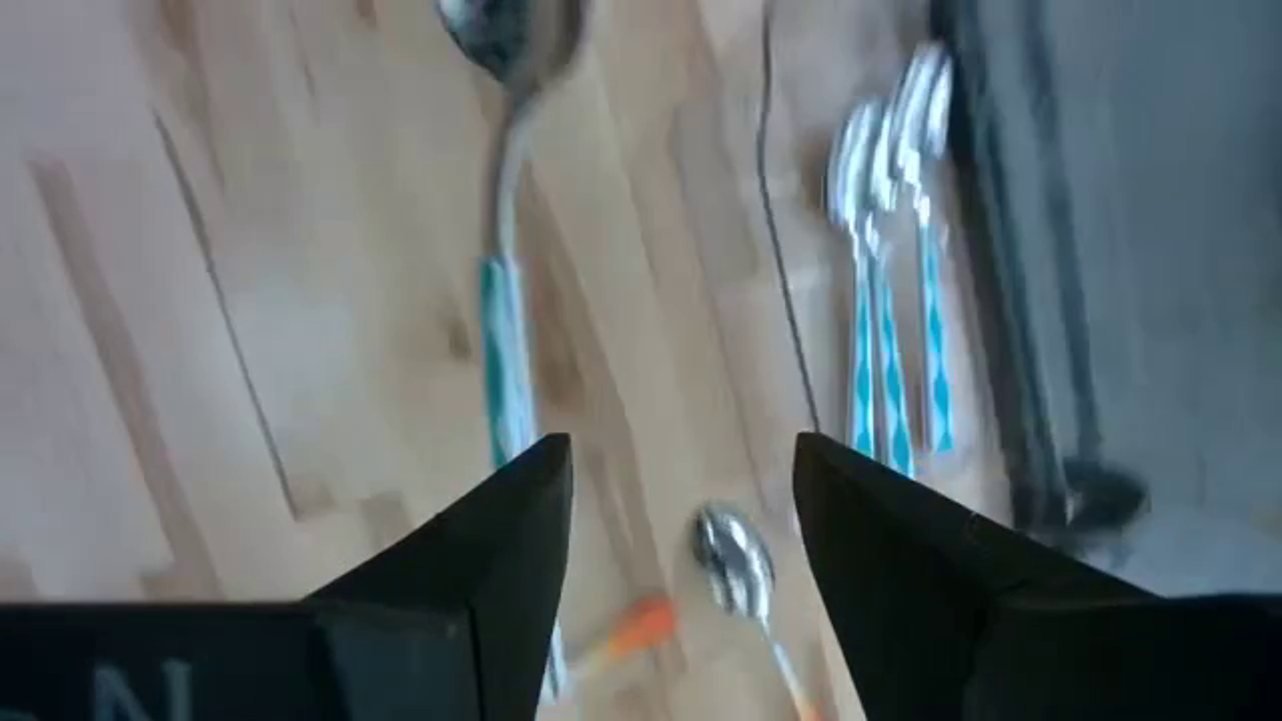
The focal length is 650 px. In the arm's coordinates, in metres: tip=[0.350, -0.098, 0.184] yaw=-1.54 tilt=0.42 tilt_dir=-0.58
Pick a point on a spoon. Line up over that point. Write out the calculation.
Spoon: at (732, 553)
Spot straight below the gripper: (553, 388)
Gap right in the picture: about 0.087 m
Gap up in the picture: about -0.082 m
Picture right, in the arm's axes = (cos(yaw), sin(yaw)) = (cos(-1.54), sin(-1.54)) = (0.031, -1.000)
Picture up, in the arm's axes = (-sin(yaw), cos(yaw)) = (1.000, 0.031)
Move = gap right * picture right + gap up * picture up = 0.087 * (0.031, -1.000) + (-0.082) * (1.000, 0.031) = (-0.079, -0.090) m
New position = tip + move = (0.350, -0.098) + (-0.079, -0.090) = (0.271, -0.188) m
Distance to move = sqrt((-0.079)^2 + (-0.090)^2) = 0.120 m
Lined up already (within 0.02 m)? 0.120 >= 0.02, so no
